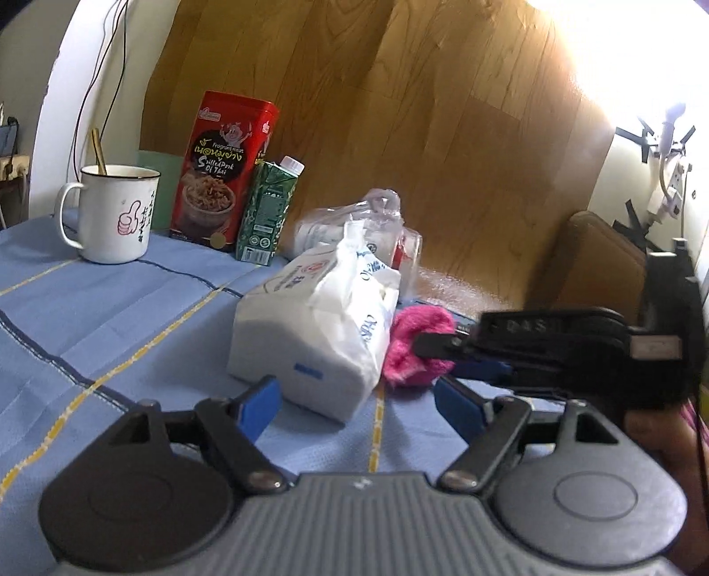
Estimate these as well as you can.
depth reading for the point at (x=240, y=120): 32 cm.
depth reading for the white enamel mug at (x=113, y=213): 23 cm.
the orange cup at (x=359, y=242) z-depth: Orange cup not found.
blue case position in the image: Can't see any blue case.
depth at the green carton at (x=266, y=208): 36 cm.
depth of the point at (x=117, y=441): 7 cm.
